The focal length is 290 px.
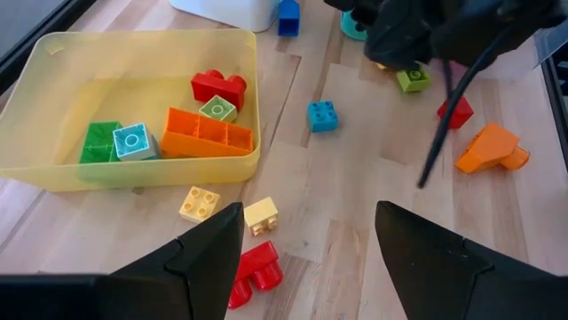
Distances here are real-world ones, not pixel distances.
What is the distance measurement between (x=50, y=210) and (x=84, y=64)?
0.636ft

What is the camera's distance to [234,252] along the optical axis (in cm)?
9.0

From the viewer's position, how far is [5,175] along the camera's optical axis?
25.8 centimetres

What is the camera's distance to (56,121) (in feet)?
1.170

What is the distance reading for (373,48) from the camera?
267mm

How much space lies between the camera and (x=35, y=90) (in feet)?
1.093

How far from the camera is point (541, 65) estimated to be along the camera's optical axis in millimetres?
448

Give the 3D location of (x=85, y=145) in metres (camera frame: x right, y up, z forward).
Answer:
(-0.211, 0.018, 0.299)

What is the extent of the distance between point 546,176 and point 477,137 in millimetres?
105

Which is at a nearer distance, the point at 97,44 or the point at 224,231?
the point at 224,231

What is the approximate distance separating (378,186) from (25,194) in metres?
0.395

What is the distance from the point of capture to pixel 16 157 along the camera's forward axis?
29.8 centimetres

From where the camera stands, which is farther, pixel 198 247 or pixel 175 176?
pixel 175 176

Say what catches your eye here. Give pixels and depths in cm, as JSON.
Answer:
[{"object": "red block", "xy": [253, 272], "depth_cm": 25.8}]

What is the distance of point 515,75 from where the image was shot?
428mm

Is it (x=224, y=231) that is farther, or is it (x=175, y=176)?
(x=175, y=176)

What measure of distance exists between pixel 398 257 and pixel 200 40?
361 millimetres

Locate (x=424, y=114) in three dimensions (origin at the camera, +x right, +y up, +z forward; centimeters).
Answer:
(18.8, 6.6, 39.0)
